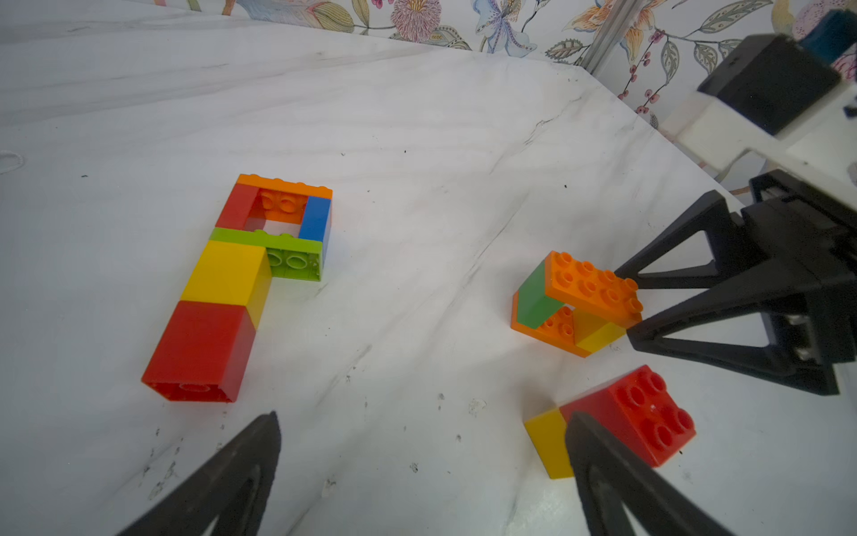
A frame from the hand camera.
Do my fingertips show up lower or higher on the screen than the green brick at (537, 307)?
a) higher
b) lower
b
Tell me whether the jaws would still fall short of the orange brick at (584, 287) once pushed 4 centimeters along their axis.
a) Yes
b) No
a
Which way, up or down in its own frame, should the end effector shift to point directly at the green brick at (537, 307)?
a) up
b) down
b
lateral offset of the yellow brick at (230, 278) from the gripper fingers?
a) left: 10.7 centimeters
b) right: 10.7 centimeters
a
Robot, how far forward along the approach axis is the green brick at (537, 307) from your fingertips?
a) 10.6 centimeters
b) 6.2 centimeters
a
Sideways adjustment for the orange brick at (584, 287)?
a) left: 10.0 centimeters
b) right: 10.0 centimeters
b
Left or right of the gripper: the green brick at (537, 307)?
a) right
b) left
a
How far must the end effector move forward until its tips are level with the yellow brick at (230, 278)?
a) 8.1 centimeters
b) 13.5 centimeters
a
